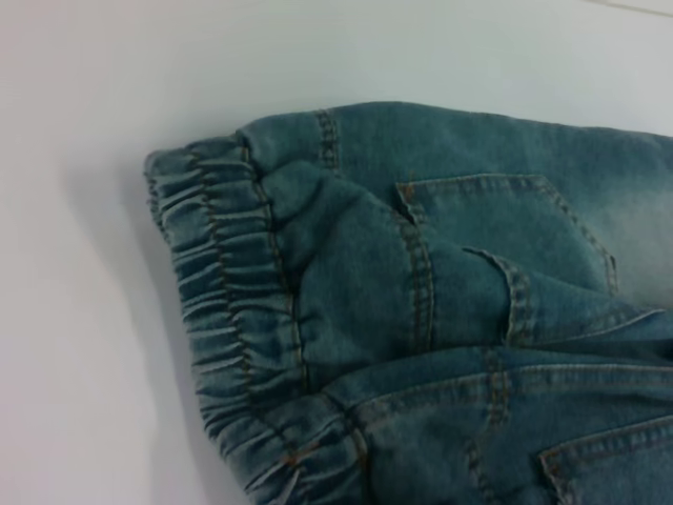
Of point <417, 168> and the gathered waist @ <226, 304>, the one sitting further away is point <417, 168>.
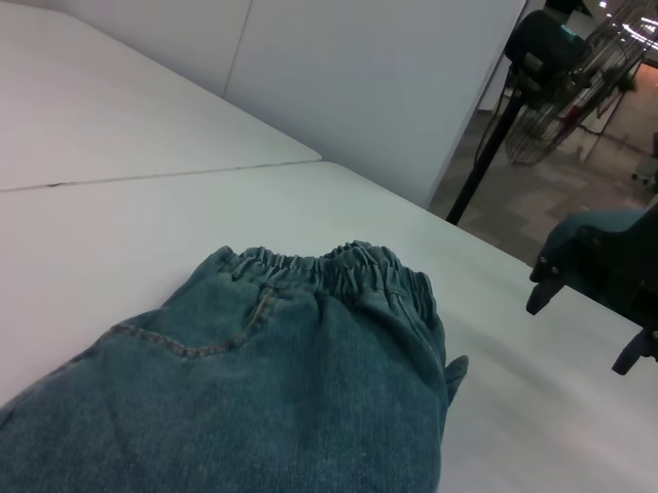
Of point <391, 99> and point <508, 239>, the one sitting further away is point <508, 239>.
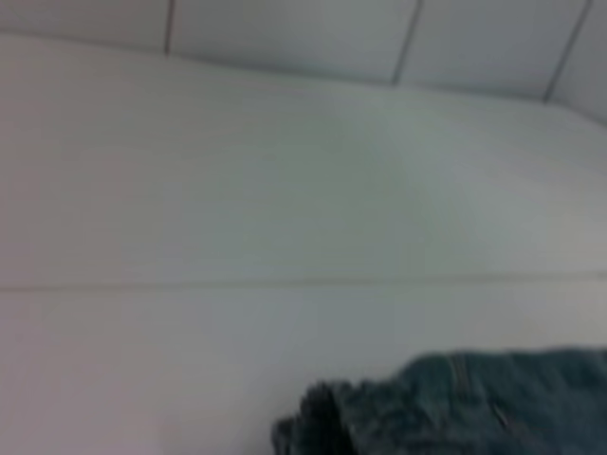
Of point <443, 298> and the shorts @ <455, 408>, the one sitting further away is point <443, 298>.
